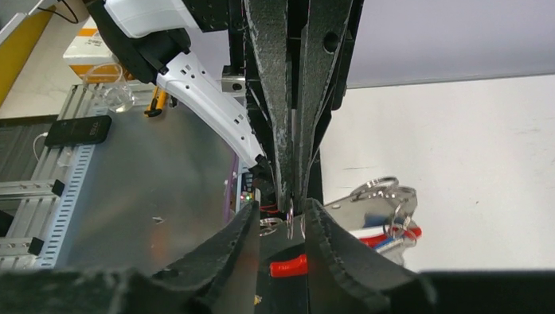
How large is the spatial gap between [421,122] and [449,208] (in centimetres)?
19.5

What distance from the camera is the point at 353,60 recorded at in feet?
2.57

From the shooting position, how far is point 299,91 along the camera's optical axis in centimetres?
16.7

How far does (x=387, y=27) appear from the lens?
2.332ft

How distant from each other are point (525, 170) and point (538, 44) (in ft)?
1.02

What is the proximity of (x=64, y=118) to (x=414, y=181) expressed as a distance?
811 mm

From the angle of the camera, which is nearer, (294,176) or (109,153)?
(294,176)

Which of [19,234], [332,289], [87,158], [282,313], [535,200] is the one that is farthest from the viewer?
[87,158]

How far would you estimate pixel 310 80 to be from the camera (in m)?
0.17

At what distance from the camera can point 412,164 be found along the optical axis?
657mm

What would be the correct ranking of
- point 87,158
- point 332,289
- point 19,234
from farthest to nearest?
point 87,158
point 19,234
point 332,289

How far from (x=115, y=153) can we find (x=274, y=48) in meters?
0.70

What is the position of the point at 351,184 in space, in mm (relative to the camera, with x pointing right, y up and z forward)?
(141, -53, 650)

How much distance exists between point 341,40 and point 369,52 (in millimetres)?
627

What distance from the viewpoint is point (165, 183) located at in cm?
70.3

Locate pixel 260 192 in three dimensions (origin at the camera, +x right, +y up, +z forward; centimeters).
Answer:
(-3.2, -6.8, 65.7)

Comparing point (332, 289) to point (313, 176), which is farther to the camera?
point (313, 176)

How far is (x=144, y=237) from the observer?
0.64 m

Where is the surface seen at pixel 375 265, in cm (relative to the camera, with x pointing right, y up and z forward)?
(2.3, -2.5, 7.8)

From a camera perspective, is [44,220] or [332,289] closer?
[332,289]

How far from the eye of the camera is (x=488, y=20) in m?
0.69

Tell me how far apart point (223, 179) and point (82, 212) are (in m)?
0.29

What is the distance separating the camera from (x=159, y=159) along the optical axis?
73.8 centimetres
